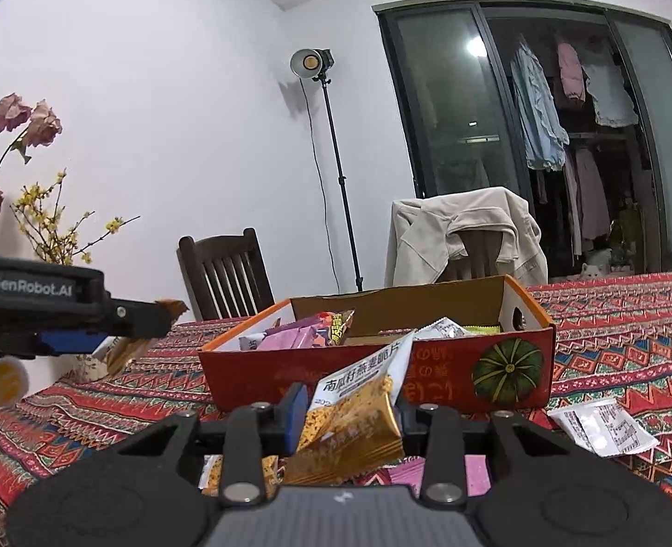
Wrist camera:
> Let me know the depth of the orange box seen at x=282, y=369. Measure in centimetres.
28.9 centimetres.
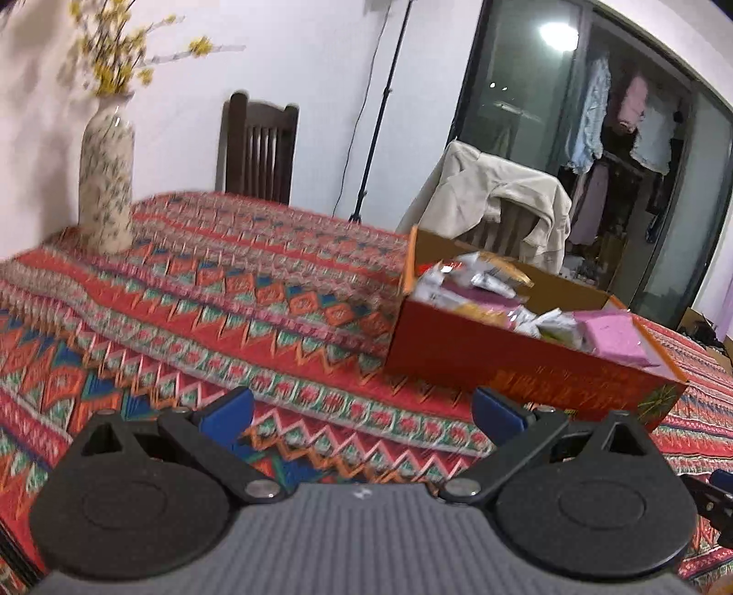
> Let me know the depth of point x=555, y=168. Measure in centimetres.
167.7 centimetres.
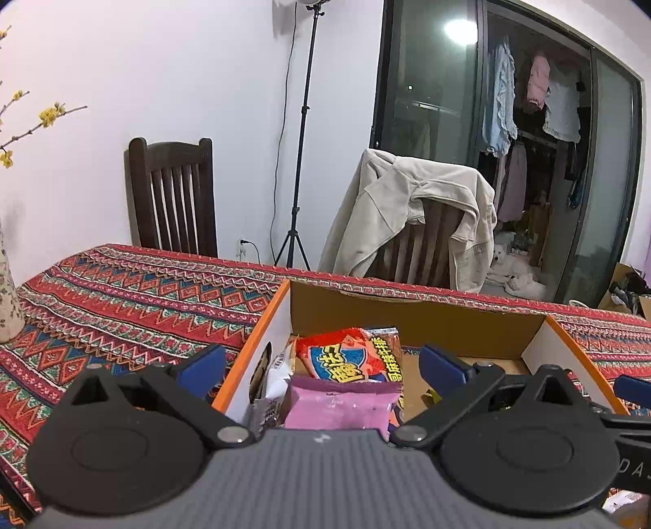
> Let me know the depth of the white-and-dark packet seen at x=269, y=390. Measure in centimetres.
18.4 centimetres.
